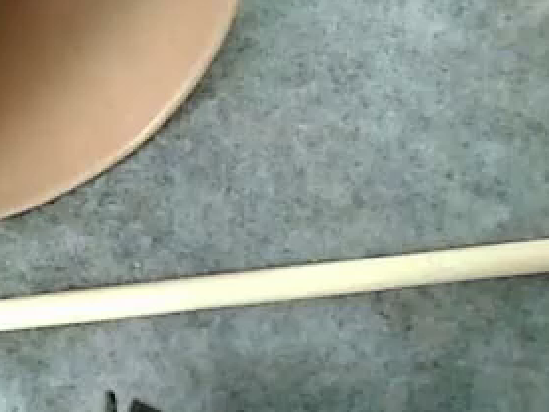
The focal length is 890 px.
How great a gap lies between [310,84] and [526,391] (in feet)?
0.218

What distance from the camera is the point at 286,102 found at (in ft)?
0.551

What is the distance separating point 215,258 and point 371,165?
3.3 cm

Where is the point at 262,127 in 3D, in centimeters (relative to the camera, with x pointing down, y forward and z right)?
(-1.4, 16.6, -0.2)

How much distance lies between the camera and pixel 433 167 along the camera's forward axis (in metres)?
0.163

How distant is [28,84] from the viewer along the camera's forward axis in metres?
0.167

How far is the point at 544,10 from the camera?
6.78 inches

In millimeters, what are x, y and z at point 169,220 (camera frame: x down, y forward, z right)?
(3, 162, -19)

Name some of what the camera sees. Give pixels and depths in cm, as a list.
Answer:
- single chopstick (312, 276): 15.4 cm

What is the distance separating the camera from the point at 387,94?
167 mm

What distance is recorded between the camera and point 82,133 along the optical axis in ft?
0.540

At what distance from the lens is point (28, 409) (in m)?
0.153

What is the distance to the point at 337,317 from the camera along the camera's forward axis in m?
0.156

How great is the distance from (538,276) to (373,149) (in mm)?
36

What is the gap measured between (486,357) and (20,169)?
0.089m
